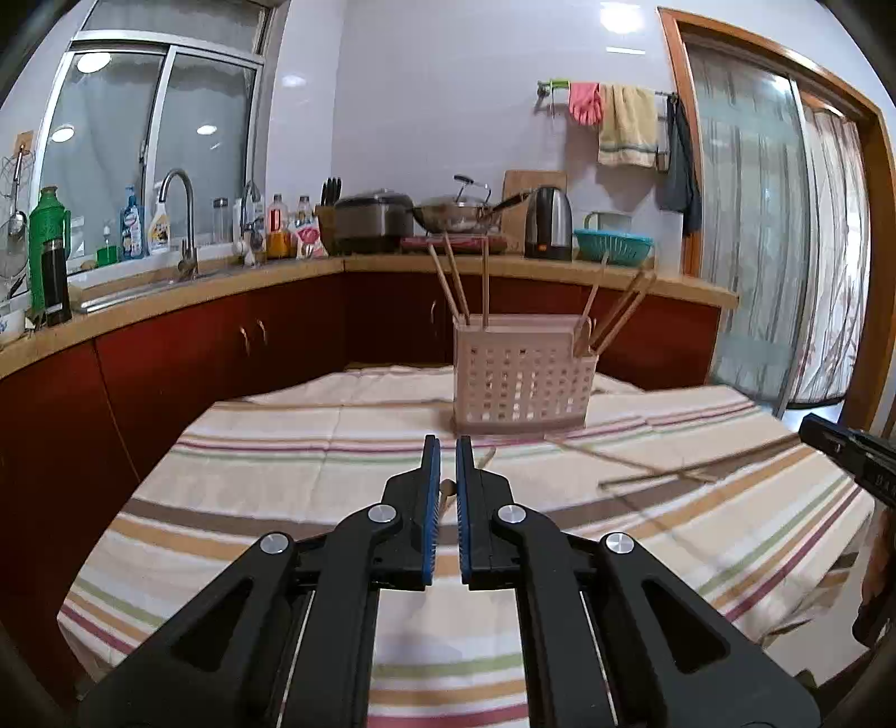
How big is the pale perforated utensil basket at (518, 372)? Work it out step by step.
True size ≈ 15.1 cm
Edge pixels: (525, 315), (525, 431)
Apparent size = 431 − 315 = 116 px
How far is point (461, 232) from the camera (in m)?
1.073
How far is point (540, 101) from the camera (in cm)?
109.1
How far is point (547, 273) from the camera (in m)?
0.793
